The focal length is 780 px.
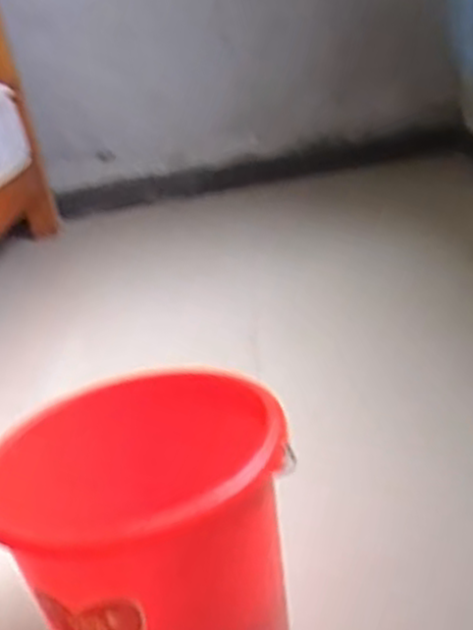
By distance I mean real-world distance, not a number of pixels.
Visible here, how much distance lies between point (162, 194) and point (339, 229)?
0.760 metres

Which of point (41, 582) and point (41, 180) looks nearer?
point (41, 582)

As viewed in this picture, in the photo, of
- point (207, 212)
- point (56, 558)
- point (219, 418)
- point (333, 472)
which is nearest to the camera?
point (56, 558)

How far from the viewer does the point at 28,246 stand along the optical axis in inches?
103.18

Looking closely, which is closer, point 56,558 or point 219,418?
point 56,558

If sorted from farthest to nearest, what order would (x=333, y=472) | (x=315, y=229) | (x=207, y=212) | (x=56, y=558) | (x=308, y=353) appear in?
(x=207, y=212)
(x=315, y=229)
(x=308, y=353)
(x=333, y=472)
(x=56, y=558)

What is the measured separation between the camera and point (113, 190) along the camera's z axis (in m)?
2.774

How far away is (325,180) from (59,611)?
1964 mm

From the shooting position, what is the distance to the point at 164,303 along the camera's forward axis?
236.6 cm

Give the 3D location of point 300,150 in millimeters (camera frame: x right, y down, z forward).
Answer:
(216, -545, 2624)

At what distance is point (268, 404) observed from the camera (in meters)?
0.781

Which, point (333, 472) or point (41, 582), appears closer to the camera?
point (41, 582)

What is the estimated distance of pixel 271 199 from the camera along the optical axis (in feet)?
8.314

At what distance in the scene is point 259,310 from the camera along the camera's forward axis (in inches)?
86.97

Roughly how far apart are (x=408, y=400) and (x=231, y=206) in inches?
37.74

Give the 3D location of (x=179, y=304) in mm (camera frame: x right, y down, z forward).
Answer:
(-170, -29, 2344)

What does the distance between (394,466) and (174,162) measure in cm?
143.8

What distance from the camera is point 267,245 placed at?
2.341m

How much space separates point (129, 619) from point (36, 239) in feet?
6.952

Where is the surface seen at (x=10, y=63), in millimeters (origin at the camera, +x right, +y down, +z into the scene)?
(-667, -742, 2368)

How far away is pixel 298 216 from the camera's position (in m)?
2.392

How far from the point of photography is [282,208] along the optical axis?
2.448m

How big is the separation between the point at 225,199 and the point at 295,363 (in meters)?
0.764
